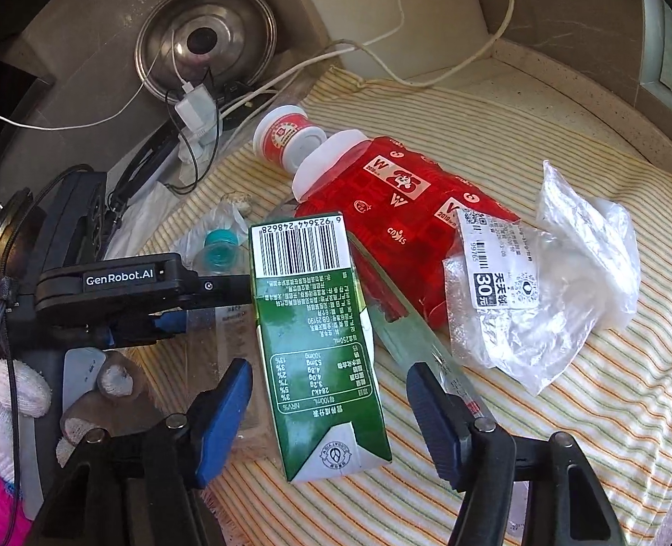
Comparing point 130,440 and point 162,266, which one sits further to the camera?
point 162,266

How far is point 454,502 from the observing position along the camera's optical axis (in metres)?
0.10

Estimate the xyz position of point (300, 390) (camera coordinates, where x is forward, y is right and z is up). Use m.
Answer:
(0.097, -0.012, -0.041)

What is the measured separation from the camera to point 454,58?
342 mm

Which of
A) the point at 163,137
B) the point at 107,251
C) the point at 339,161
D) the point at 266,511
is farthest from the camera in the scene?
the point at 163,137

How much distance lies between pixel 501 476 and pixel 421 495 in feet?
0.31

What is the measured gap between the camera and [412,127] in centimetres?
27.7

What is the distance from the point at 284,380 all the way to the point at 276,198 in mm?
214

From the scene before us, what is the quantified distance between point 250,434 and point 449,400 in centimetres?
13.3

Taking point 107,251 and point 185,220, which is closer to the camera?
point 185,220

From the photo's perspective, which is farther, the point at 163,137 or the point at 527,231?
the point at 163,137

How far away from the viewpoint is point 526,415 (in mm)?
116

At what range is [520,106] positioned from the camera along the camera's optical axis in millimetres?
267

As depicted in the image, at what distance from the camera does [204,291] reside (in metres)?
0.16

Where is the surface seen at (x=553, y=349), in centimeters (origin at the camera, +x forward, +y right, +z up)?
(10.7, 10.1, -3.4)

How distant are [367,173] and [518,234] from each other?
108mm

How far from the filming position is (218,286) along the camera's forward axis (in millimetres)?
164

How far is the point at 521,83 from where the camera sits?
11.45 inches

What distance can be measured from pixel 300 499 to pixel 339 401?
0.09 m

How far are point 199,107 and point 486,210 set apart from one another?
0.39 metres

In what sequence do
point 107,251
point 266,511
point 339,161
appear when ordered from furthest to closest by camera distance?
point 107,251 → point 339,161 → point 266,511

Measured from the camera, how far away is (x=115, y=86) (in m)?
0.40

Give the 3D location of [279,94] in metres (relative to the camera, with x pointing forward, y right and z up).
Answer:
(0.391, -0.085, 0.275)
